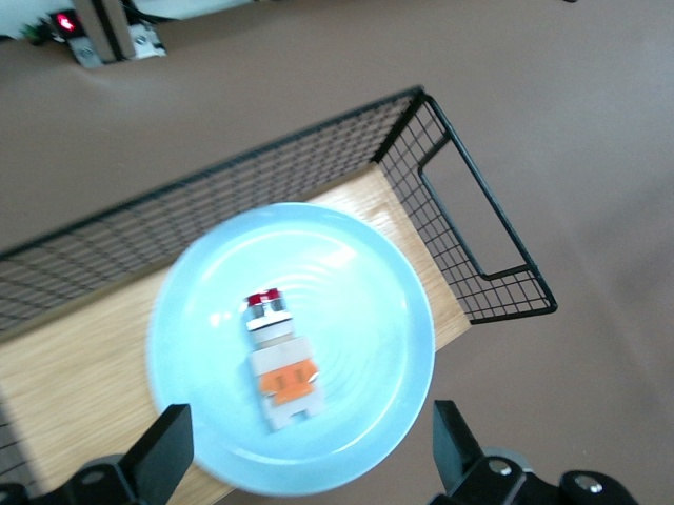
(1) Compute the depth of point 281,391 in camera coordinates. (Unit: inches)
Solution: About 10.6 in.
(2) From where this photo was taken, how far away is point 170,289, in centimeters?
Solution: It's 26.7 cm away.
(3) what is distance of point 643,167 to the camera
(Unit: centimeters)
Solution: Estimated at 68.1 cm.
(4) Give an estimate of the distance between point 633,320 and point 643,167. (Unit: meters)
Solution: They're about 0.269 m apart.
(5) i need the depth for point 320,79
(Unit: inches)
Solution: Roughly 21.9 in.
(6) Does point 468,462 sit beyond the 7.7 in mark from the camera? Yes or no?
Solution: No
